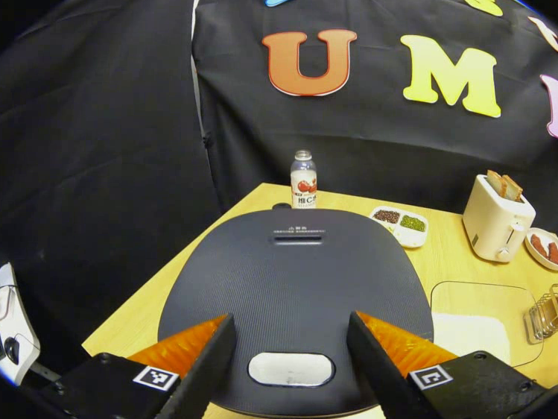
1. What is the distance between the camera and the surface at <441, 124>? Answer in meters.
0.519
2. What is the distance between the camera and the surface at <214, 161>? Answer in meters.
0.929
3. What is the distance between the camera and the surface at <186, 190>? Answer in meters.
0.899
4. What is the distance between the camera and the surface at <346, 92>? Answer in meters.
0.590
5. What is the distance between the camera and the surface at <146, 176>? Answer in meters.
0.738
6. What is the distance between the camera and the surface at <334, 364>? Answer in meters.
0.114
